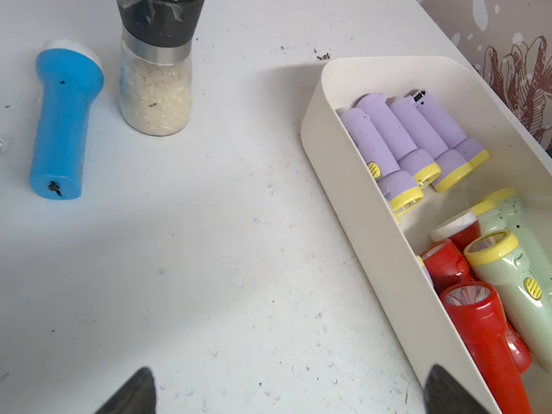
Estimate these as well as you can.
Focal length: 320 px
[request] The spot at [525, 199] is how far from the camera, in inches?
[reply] 14.8 in
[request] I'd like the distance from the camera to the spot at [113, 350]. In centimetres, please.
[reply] 22.0 cm
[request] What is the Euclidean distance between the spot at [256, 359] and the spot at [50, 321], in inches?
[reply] 5.6 in
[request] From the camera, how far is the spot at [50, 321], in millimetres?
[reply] 216 mm
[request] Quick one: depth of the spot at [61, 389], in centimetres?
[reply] 20.3 cm
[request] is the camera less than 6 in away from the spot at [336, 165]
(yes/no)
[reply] no
